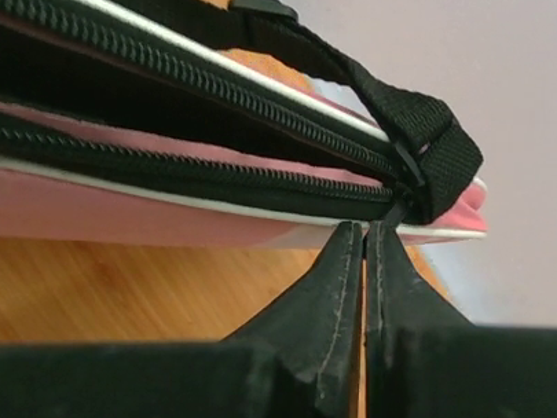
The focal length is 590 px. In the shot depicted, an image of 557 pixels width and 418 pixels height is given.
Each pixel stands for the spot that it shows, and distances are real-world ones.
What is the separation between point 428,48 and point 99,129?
1.351 feet

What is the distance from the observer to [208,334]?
35.1 cm

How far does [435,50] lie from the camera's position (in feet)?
1.541

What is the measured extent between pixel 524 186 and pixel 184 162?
0.411 meters

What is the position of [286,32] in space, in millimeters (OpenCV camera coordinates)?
(3, -53, 174)

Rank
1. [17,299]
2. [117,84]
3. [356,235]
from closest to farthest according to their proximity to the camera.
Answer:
[117,84] → [356,235] → [17,299]

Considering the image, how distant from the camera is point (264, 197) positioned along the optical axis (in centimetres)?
12.7

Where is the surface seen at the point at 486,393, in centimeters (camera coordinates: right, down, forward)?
(1.2, 1.0, 3.2)

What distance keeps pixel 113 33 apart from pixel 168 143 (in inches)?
1.03

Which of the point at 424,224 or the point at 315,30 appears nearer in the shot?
the point at 424,224

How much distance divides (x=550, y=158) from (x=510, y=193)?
4.5 centimetres

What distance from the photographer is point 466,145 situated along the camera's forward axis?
152 mm

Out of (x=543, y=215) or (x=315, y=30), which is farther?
(x=315, y=30)

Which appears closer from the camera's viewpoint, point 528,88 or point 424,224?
point 424,224

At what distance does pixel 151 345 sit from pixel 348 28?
1.664ft

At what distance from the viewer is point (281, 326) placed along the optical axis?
8.6 centimetres

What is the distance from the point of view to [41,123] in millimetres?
105

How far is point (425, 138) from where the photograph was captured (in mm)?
142

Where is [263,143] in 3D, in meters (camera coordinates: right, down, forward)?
(-0.003, -0.014, 0.125)

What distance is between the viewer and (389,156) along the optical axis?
0.141 meters

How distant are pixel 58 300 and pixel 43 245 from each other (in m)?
0.029

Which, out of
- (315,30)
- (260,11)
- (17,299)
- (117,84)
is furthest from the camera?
(315,30)

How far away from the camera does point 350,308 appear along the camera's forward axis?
94 millimetres
